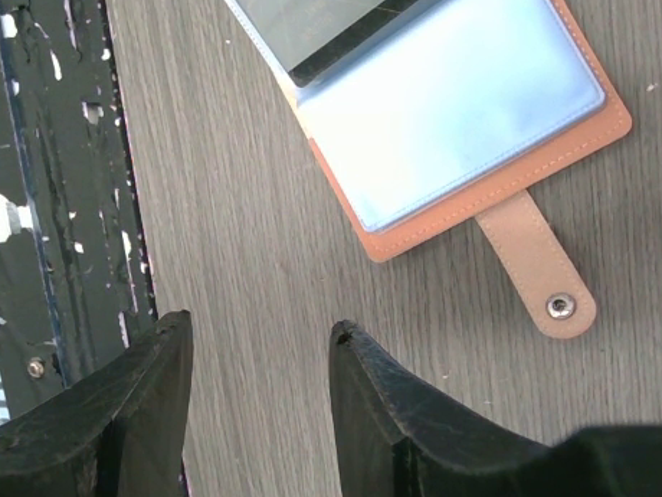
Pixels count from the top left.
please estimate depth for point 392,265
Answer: In camera coordinates, point 392,265 has a depth of 26.3 centimeters.
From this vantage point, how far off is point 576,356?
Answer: From the lens, point 576,356 is about 24.9 centimeters away.
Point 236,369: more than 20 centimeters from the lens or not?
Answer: yes
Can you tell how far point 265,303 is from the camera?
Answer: Point 265,303 appears at a camera distance of 28.2 centimeters.
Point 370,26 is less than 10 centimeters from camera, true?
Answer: no
